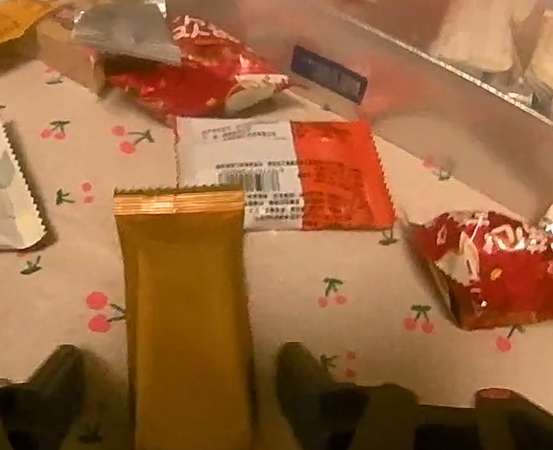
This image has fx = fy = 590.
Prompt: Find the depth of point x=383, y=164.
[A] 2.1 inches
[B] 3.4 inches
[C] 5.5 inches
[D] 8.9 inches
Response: [D] 8.9 inches

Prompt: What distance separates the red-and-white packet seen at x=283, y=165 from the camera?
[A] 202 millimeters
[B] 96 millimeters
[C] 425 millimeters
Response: [A] 202 millimeters

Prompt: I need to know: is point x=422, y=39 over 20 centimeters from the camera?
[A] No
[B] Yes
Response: [B] Yes

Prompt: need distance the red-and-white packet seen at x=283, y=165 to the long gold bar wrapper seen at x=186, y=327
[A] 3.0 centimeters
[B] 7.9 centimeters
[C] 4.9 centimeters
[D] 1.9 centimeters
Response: [B] 7.9 centimeters

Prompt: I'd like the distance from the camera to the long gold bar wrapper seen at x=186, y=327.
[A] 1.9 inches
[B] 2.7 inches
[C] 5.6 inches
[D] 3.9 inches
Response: [C] 5.6 inches

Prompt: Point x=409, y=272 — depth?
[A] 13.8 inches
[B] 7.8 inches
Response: [B] 7.8 inches

